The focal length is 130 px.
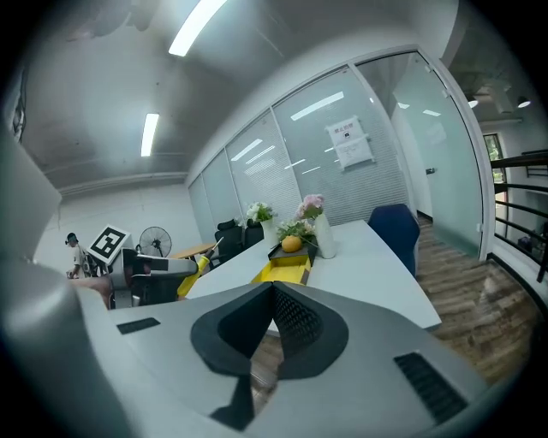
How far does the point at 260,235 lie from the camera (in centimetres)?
158.5

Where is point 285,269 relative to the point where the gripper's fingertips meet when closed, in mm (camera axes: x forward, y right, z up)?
(467, 63, -181)

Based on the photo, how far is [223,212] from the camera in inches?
101.66

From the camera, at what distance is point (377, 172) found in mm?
997

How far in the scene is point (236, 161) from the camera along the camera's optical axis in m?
2.043

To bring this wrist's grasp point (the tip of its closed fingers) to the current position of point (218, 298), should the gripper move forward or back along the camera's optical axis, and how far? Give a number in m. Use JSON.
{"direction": "back", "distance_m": 0.035}

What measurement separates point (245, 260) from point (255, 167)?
1.432m

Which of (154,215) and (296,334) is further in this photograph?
(154,215)

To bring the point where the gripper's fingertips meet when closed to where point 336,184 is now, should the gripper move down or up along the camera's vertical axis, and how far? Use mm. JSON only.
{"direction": "up", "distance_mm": 414}

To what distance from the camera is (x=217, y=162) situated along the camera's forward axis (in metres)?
2.385

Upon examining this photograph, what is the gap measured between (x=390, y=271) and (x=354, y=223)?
2.269ft

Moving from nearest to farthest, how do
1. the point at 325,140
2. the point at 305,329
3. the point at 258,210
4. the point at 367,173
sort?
the point at 305,329 < the point at 258,210 < the point at 367,173 < the point at 325,140

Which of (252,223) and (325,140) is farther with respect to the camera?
(252,223)

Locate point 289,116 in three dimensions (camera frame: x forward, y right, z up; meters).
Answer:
(1.348, 0.203, 1.259)

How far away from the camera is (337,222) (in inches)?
52.33

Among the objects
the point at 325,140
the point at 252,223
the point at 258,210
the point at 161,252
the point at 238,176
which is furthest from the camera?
the point at 161,252

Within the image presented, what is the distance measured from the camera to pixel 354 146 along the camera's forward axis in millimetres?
1051

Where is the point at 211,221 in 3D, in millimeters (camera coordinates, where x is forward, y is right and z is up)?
(2973, -1518, -61)

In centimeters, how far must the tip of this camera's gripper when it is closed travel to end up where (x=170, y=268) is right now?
16.9

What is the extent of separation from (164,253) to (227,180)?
2.457 metres

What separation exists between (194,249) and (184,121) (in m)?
2.886

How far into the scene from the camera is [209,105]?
2.047m

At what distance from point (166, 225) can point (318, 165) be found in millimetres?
3873

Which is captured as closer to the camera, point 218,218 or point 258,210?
point 258,210

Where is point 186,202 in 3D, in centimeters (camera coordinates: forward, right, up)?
(347.9, -264.1, 49.6)

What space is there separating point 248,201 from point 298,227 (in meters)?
1.445

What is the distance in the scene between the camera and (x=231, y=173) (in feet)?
7.125
